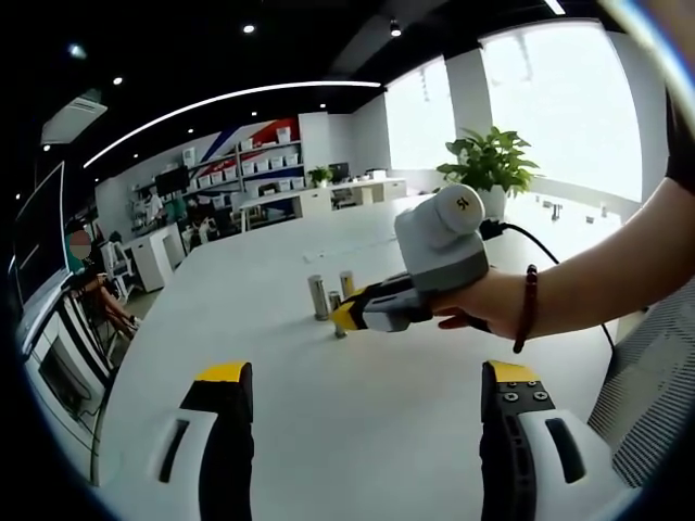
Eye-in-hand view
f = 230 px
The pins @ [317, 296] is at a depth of 310mm.
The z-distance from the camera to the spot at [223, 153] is 4050mm.
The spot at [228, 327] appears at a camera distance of 317mm.
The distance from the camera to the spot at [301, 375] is 229mm.
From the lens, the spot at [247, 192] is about 4317mm away.
